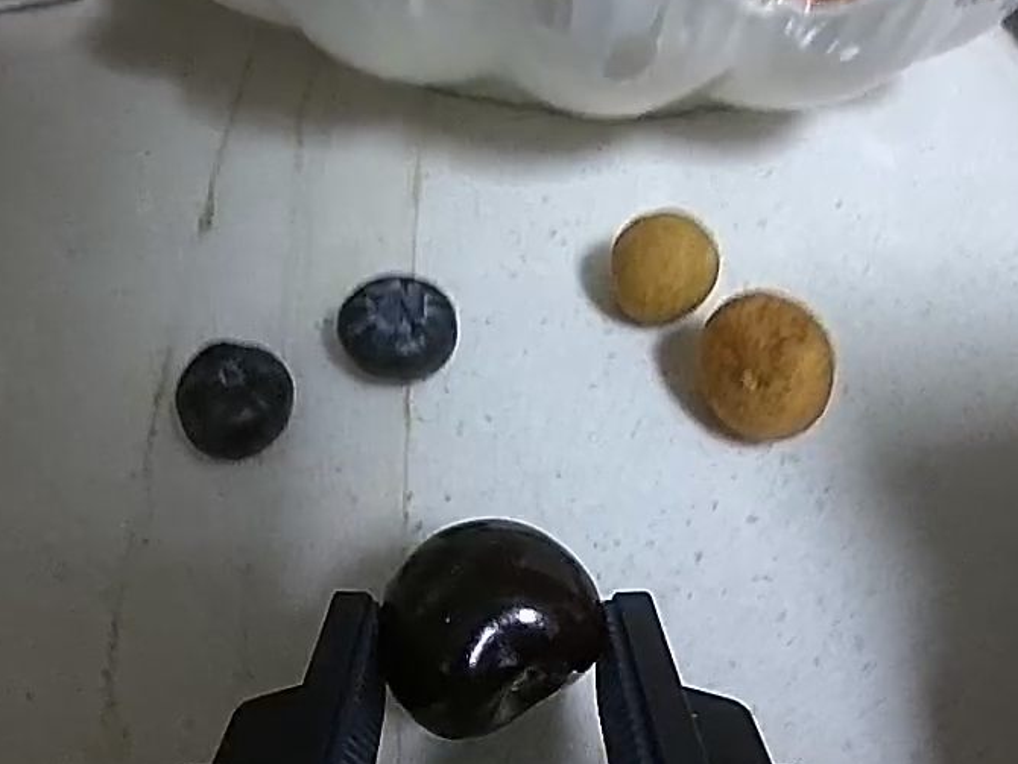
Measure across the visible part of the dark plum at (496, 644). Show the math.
Physical size ~ 2.6 cm
Opposite edges: (428, 538), (536, 705)
Size in pixels = sqrt((536 - 428)**2 + (705 - 538)**2) = 199 px
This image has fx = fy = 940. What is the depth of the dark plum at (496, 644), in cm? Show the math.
Distance = focal length * physical size / size in pixels = 940 * 2.6 / 199 = 12.3 cm
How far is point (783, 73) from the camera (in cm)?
18.1
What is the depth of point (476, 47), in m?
0.18
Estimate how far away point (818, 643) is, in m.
0.15
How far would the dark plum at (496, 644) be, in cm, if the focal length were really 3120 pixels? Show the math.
Distance = focal length * physical size / size in pixels = 3120 * 2.6 / 199 = 40.8 cm
